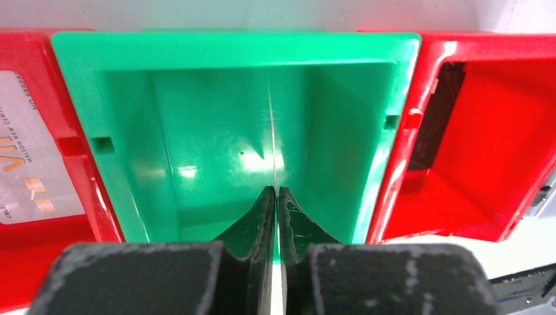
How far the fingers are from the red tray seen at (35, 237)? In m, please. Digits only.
0.174
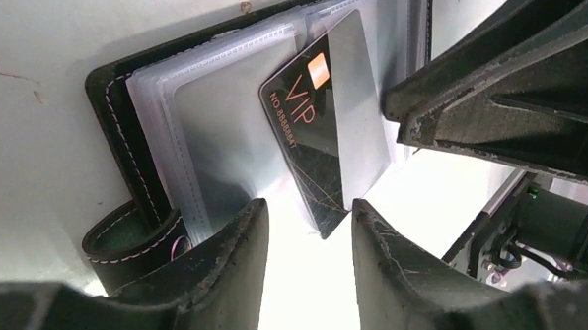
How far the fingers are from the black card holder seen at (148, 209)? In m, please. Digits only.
0.052
